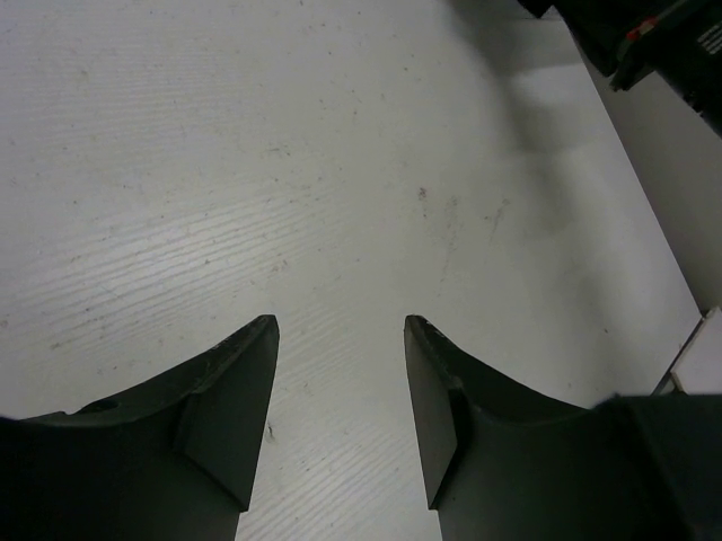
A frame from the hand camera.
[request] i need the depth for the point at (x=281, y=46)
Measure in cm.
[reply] Roughly 29.0 centimetres
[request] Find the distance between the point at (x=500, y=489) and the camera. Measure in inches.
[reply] Roughly 2.3 inches
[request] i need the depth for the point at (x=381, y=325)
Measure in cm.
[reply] Roughly 28.0 centimetres
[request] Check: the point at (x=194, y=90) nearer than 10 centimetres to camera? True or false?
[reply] False
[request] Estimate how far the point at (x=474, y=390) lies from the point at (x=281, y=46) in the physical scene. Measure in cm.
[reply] Roughly 28.0 centimetres
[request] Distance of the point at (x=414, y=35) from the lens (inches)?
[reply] Roughly 14.6 inches
